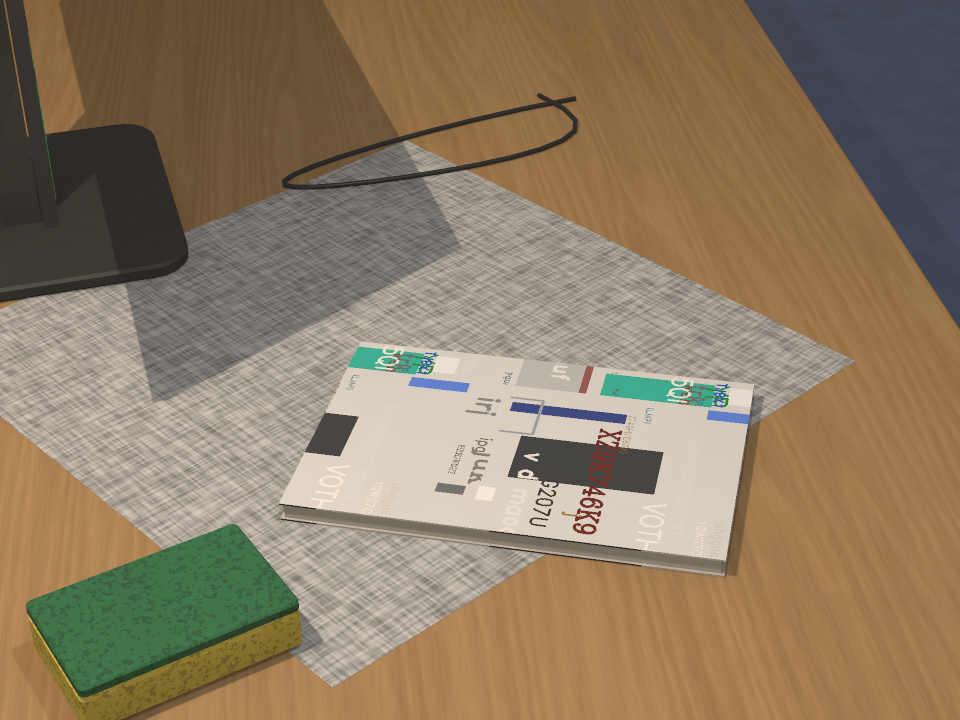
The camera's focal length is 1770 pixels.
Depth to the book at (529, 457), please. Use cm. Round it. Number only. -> 97
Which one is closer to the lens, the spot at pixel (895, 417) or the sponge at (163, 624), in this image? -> sponge at (163, 624)
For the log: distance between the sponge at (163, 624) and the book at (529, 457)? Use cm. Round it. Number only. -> 23
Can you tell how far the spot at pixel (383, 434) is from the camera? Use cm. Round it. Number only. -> 99
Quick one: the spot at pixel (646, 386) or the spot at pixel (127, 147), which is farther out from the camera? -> spot at pixel (127, 147)
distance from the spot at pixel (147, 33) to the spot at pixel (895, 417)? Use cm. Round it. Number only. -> 77
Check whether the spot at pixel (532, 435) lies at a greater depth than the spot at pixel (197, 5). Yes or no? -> No
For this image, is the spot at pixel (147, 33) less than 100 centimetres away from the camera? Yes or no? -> No
